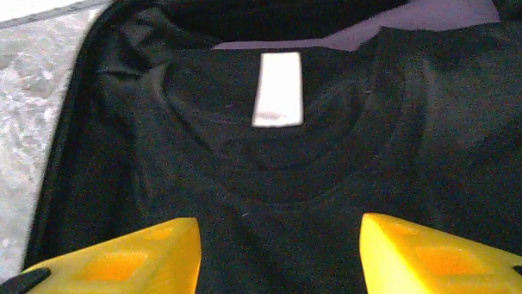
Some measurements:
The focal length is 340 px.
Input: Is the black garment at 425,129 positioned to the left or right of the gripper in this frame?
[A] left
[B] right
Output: [B]
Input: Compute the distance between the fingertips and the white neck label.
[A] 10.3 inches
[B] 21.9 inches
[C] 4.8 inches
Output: [C]
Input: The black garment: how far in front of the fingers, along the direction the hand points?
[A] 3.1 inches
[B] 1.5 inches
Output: [A]
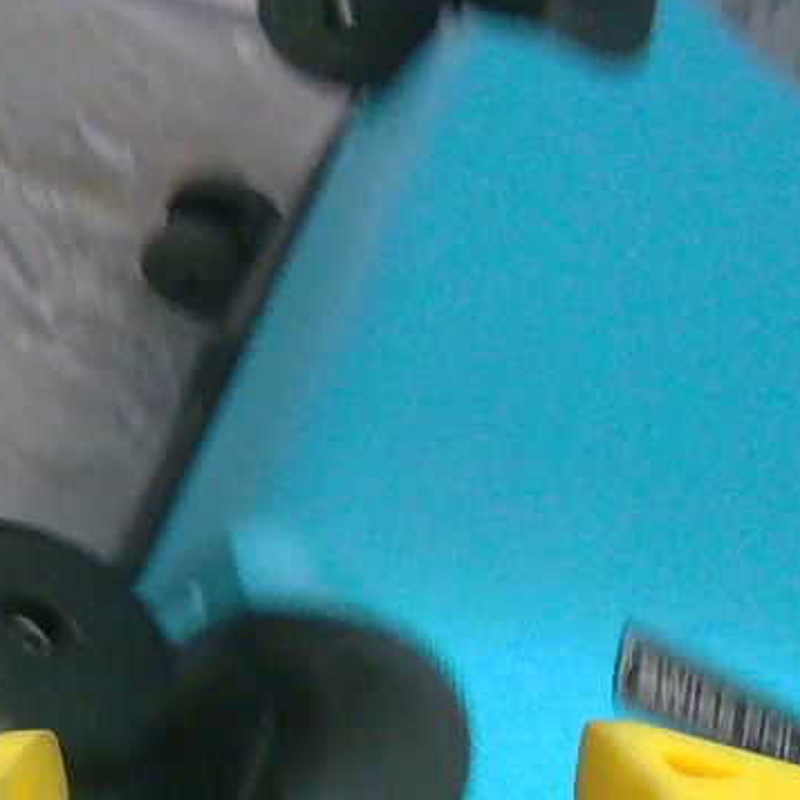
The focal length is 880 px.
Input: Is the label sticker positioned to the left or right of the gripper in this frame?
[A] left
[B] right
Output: [B]
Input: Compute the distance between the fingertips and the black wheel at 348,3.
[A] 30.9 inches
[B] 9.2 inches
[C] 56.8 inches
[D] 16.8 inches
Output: [B]
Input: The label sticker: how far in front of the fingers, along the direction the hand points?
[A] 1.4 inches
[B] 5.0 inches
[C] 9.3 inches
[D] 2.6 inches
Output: [D]
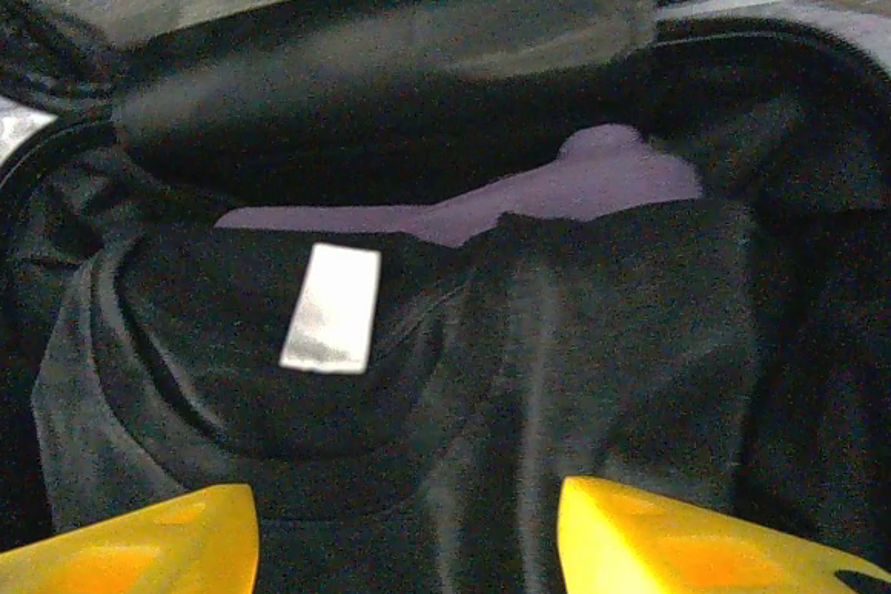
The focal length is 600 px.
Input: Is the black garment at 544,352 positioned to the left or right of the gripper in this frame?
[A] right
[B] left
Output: [A]
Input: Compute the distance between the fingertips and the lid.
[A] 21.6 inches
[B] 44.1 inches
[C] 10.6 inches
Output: [C]
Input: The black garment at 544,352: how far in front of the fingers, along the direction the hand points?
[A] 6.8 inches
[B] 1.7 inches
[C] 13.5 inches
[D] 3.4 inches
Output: [D]
